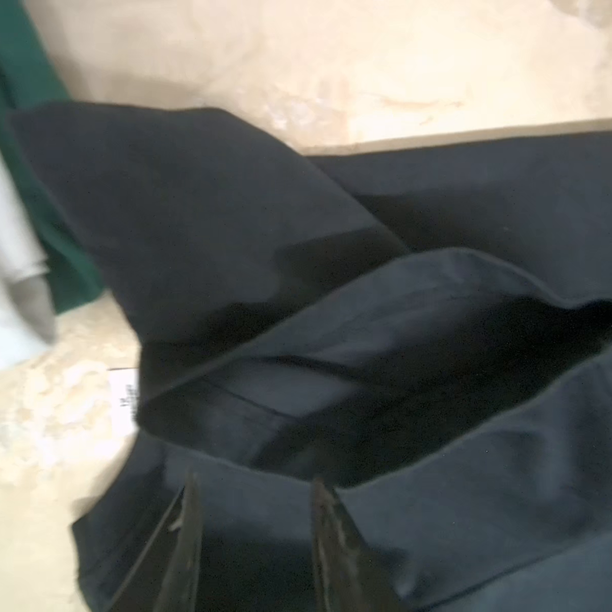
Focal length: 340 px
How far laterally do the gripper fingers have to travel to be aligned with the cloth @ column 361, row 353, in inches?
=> Estimate: 1.9in to the right.
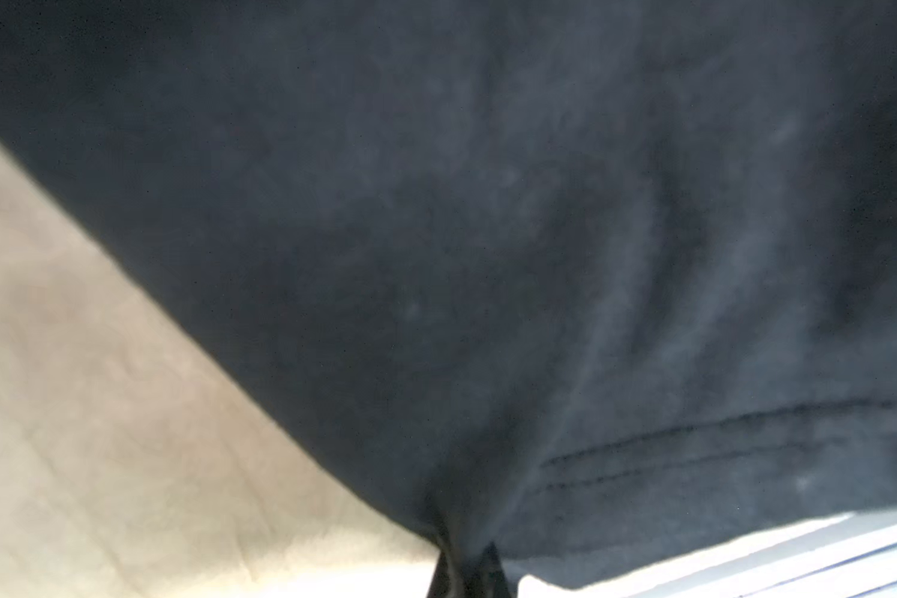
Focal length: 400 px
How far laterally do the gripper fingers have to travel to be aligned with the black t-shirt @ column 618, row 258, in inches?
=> Estimate: 0.9in to the right.
